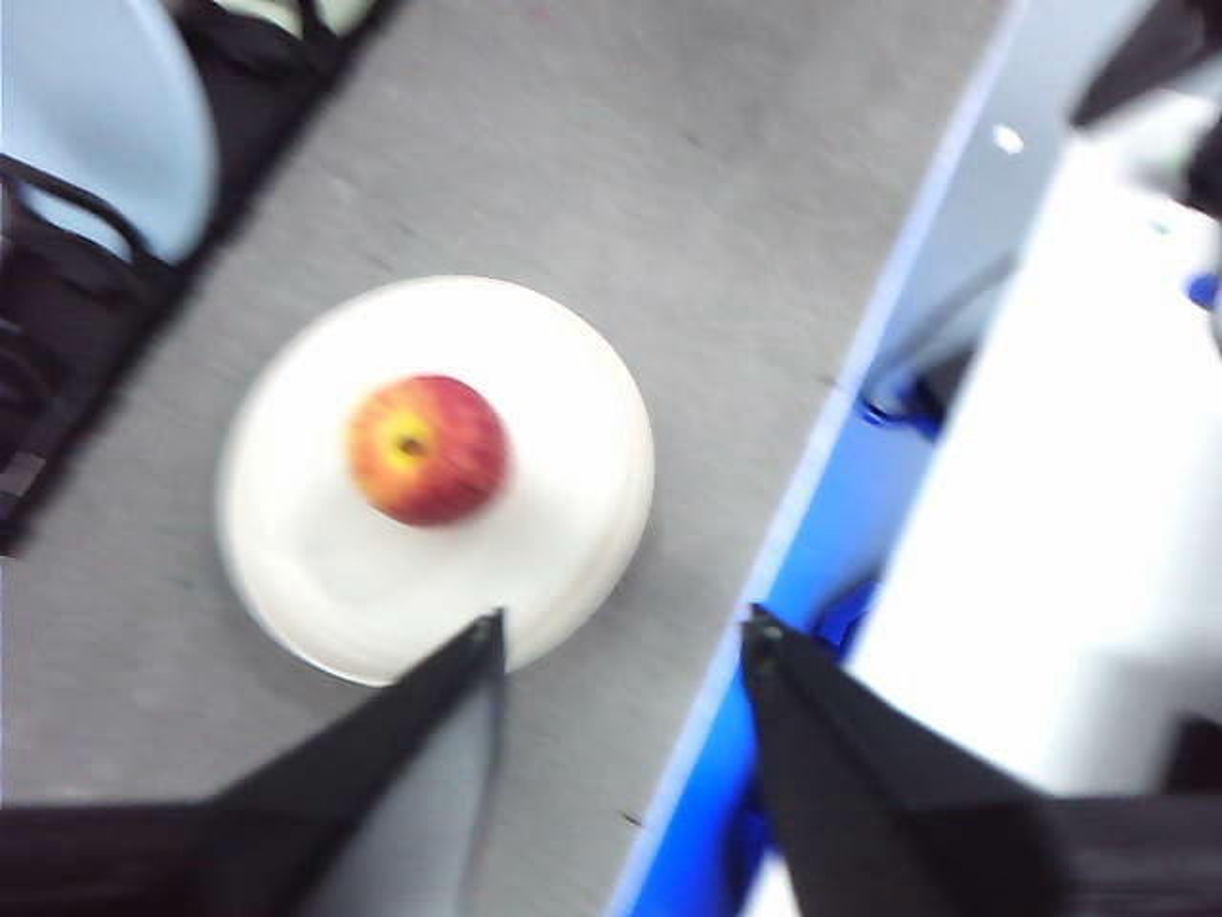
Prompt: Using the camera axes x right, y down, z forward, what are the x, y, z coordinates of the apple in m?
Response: (-0.083, -0.009, 0.363)

